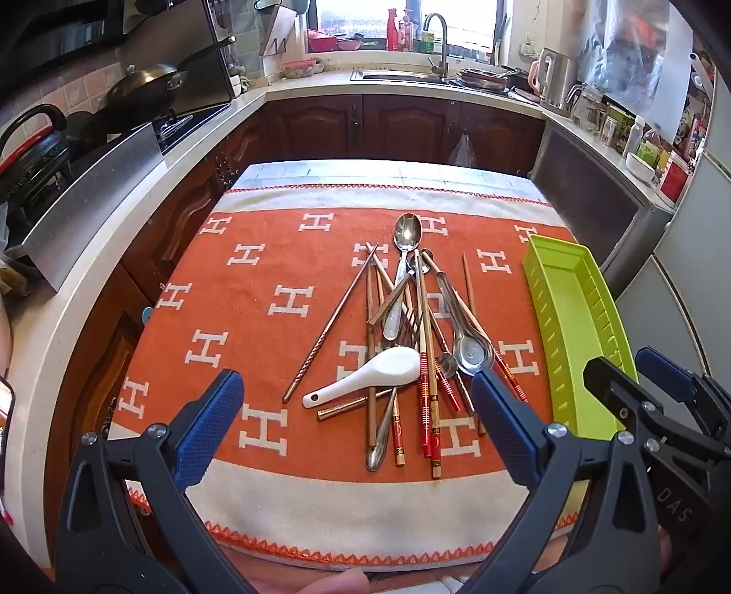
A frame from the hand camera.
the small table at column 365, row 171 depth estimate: 52.9 cm.
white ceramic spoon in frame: YES.
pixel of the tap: column 444, row 53
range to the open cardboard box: Not in view.
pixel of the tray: column 575, row 329
